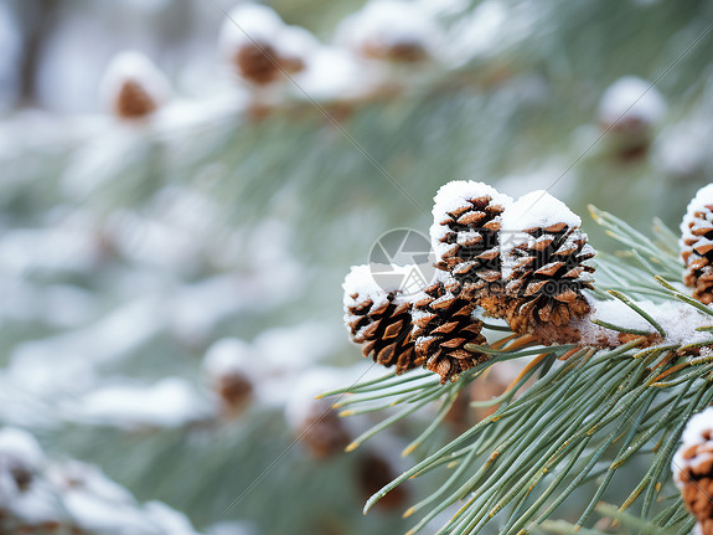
Estimate the snow-covered pine cone at pixel x=543, y=265's real width, not how big it looks in the image. Tell me briefly. Answer: About 3.5 cm.
What's the depth to the cluster of pine cones at pixel x=473, y=276? Tell me briefly. Answer: Looks like 34.5 cm.
In the real world, how long is the cluster of pine cones at pixel x=473, y=276? Tell me briefly. Answer: 9.8 cm.
Along whichever side is longest, how long is the snow-covered pine cone at pixel x=543, y=265? Answer in a sentence. Answer: It comes to about 5.2 cm.
Depth estimate for the snow-covered pine cone at pixel x=543, y=265, please. Tell me briefly. Answer: Around 34.4 cm.
